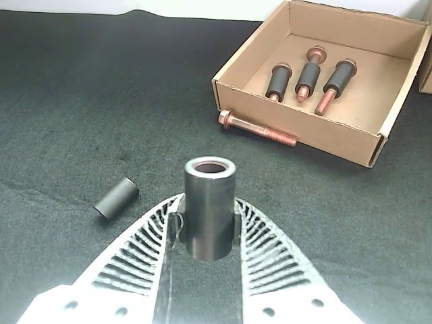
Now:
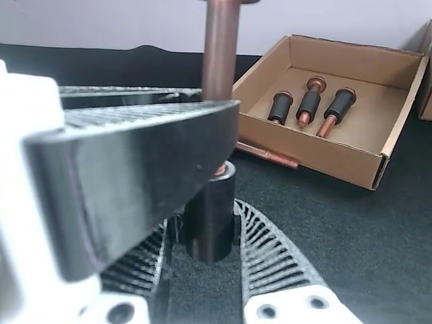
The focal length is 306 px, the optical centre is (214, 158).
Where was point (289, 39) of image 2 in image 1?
[288, 4]
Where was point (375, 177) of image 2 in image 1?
[372, 156]
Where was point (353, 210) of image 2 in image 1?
[349, 187]
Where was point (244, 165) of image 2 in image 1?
[242, 141]
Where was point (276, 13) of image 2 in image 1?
out of view
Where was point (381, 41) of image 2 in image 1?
[384, 7]
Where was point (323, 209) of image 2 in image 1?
[320, 186]
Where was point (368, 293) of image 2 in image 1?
[360, 268]
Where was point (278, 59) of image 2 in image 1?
[277, 27]
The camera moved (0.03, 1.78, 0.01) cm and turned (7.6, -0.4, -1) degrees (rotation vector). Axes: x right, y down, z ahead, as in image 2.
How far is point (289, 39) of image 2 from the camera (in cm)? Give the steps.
Same point in image 1: (288, 4)
Lens distortion: small
With the camera's turn undone = (288, 4) rotated by (-7.6, 0.4, 1) degrees = (288, 53)
Disparity in y = 53 - 39 = 14 px
Pixels from centre = 53 - 158 = -105 px
Depth = (focal length * move down - pixels from centre * move ahead) / disparity = (306 * 1.78 - (-105) * 0.01) / 14 = (544.68 - (-1.05)) / 14 = 545.73 / 14 = 39.0 cm
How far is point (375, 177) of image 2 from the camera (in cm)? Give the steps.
Same point in image 1: (372, 156)
Lens distortion: small
With the camera's turn undone = (372, 156) rotated by (-7.6, 0.4, 1) degrees = (376, 200)
Disparity in y = 200 - 177 = 23 px
Pixels from centre = 200 - 158 = 42 px
Depth = (focal length * move down - pixels from centre * move ahead) / disparity = (306 * 1.78 - 42 * 0.01) / 23 = (544.68 - 0.42) / 23 = 544.26 / 23 = 23.7 cm
